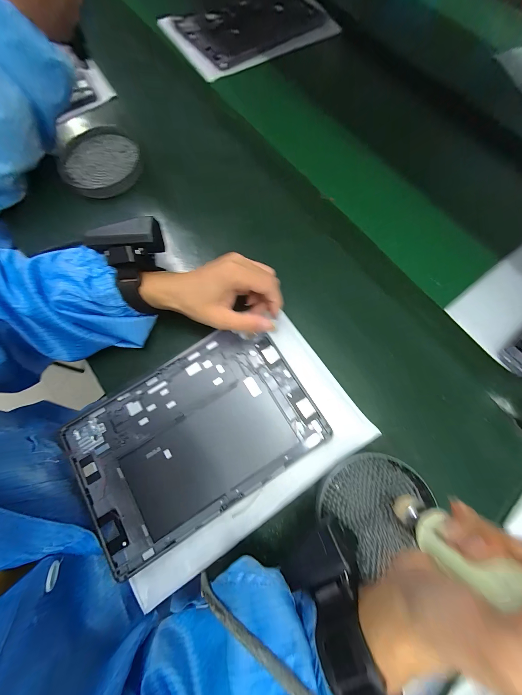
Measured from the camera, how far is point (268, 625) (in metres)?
0.174

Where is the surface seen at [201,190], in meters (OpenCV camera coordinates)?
(-0.103, -0.272, 0.414)

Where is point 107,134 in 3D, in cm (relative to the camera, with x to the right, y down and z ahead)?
(-23.5, -32.7, 36.6)

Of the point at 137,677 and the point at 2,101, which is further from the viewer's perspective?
the point at 2,101

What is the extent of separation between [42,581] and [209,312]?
0.262 m

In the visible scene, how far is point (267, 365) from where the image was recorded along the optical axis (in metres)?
0.281

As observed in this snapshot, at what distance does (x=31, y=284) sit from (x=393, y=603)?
392mm

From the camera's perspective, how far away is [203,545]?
238mm

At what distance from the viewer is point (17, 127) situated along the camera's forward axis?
298 mm

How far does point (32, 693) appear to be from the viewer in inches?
6.24

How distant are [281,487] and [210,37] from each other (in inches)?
31.30

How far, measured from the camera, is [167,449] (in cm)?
26.2

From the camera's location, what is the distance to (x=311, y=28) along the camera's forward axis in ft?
1.465

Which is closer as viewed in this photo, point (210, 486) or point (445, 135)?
point (210, 486)

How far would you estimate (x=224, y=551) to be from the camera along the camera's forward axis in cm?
23.6

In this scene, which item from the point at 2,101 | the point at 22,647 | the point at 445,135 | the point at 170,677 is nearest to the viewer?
the point at 22,647

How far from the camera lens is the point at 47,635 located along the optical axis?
184 millimetres

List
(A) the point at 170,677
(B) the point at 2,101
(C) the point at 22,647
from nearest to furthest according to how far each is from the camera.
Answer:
(C) the point at 22,647 < (A) the point at 170,677 < (B) the point at 2,101

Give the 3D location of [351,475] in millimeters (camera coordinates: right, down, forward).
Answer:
(93, 133, 247)

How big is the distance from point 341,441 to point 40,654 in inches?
11.25

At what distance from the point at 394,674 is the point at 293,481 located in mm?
128

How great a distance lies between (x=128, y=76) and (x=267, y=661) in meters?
0.747
